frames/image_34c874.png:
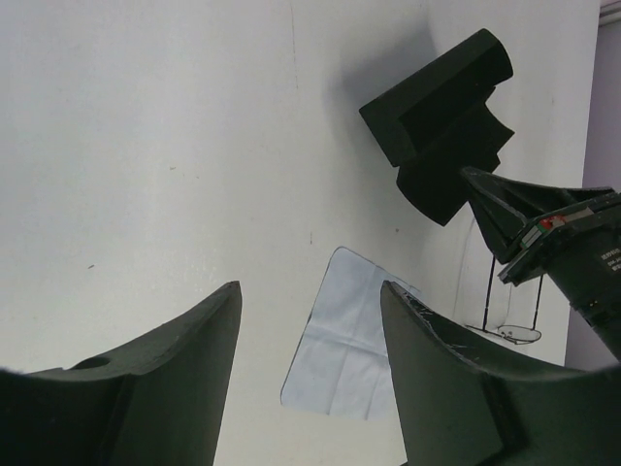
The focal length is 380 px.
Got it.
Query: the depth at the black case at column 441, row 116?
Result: 32.0 cm
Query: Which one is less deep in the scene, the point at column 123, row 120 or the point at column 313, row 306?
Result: The point at column 123, row 120
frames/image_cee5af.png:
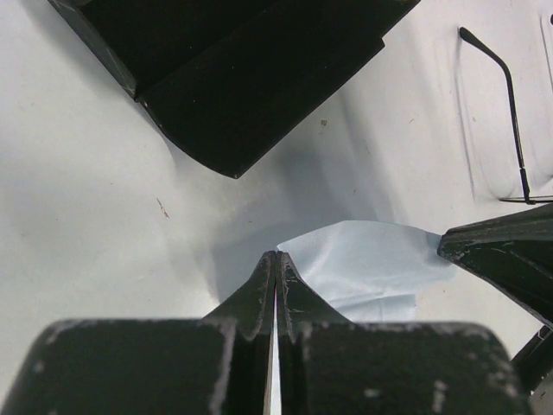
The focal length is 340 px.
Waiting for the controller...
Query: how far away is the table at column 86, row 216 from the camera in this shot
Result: 14.5 cm
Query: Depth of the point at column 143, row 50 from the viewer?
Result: 13.9 cm
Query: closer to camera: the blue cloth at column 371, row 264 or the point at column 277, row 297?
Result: The point at column 277, row 297
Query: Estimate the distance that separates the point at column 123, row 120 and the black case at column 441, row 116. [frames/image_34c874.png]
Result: 24.4 cm
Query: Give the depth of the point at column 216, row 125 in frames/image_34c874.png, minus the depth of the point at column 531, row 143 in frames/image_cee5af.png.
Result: -6.4 cm
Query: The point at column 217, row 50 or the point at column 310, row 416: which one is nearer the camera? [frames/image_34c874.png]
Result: The point at column 217, row 50
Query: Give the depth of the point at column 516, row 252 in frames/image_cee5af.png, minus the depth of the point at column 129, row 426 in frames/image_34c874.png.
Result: 9.1 cm
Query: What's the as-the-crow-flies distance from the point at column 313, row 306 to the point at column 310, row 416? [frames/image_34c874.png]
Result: 9.2 cm
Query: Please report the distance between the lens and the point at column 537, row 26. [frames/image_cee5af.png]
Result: 30.3 cm
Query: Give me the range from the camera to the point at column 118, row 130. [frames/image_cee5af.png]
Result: 15.1 cm
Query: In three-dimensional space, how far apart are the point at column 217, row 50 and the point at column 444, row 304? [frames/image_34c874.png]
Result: 34.0 cm
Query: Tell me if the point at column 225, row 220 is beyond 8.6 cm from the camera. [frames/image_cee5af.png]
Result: Yes
